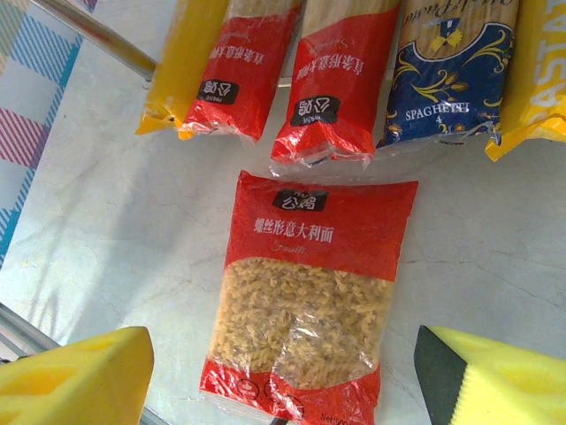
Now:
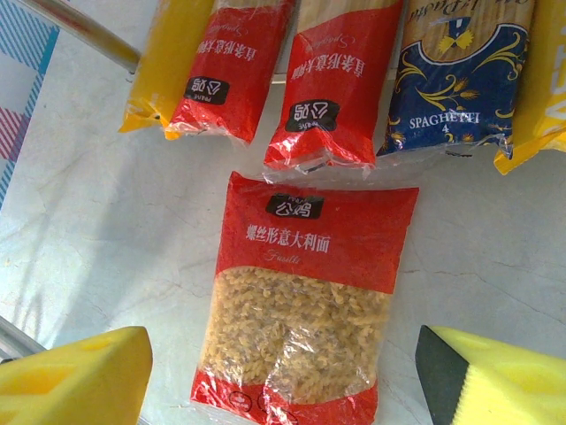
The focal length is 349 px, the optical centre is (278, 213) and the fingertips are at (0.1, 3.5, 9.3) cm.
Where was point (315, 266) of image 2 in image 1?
[319, 255]
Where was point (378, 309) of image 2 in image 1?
[381, 297]
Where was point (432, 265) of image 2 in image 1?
[432, 255]
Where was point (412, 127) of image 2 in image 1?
[408, 118]
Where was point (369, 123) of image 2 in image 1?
[368, 118]
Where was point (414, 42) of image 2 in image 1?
[409, 43]
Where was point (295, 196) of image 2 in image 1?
[301, 191]
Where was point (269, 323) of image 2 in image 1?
[275, 312]
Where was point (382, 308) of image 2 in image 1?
[384, 296]
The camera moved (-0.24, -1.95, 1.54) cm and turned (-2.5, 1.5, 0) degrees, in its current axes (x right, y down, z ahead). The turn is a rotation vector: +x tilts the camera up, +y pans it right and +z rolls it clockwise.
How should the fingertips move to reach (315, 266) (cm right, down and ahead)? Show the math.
In image 1: (319, 255)
Lens distortion: small
With the camera's turn undone = (319, 255) rotated by (2.5, -1.5, 0) degrees = (310, 240)
Parallax in y = 240 - 266 = -26 px
Pixels from centre = 240 - 213 = 27 px
Depth = (focal length × move down - pixels from centre × move ahead) / parallax = (349 × (-1.95) - 27 × 1.54) / (-26) = (-680.55 - 41.58) / (-26) = -722.13 / (-26) = 27.8 cm
Right of the camera = (x - centre x) × depth / focal length = (315 - 278) × 27.8 / 349 = 2.9 cm
Down from the camera = (y - centre y) × depth / focal length = (266 - 213) × 27.8 / 349 = 4.2 cm
Offset = (right, down, depth) - fingertips = (2.9, 4.2, 27.8) - (0.1, 3.5, 9.3) = (2.8, 0.7, 18.5) cm
Would the fingertips close on that exact spot? no
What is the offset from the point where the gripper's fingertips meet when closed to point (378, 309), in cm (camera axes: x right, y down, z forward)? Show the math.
In image 1: (381, 297)
Lens distortion: small
With the camera's turn undone = (381, 297) rotated by (2.5, -1.5, 0) degrees = (370, 280)
Parallax in y = 280 - 309 = -29 px
Pixels from centre = 280 - 213 = 67 px
Depth = (focal length × move down - pixels from centre × move ahead) / parallax = (349 × (-1.95) - 67 × 1.54) / (-29) = (-680.55 - 103.18) / (-29) = -783.73 / (-29) = 27.0 cm
Right of the camera = (x - centre x) × depth / focal length = (378 - 278) × 27.0 / 349 = 7.7 cm
Down from the camera = (y - centre y) × depth / focal length = (309 - 213) × 27.0 / 349 = 7.4 cm
Offset = (right, down, depth) - fingertips = (7.7, 7.4, 27.0) - (0.1, 3.5, 9.3) = (7.6, 3.9, 17.7) cm
Would the fingertips close on that exact spot? no
